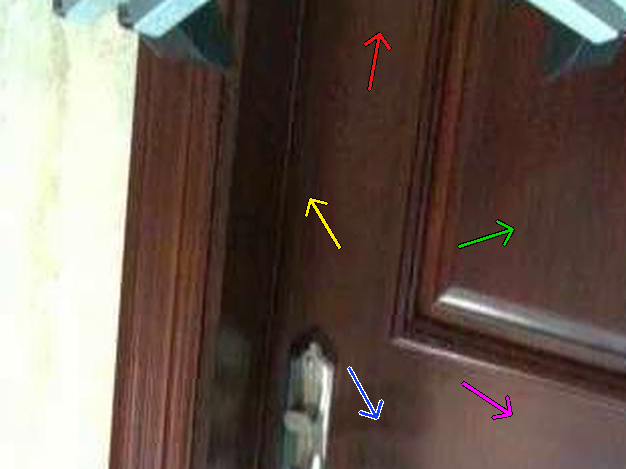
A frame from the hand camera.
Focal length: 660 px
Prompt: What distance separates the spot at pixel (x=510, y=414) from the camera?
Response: Approx. 20.8 in.

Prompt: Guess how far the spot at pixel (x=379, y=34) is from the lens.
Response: Approx. 21.8 in.

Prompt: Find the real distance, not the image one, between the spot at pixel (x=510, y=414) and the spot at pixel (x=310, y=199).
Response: Approx. 8.8 in.

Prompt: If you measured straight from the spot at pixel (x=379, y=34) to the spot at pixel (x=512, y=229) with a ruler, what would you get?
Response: Approx. 6.6 in.

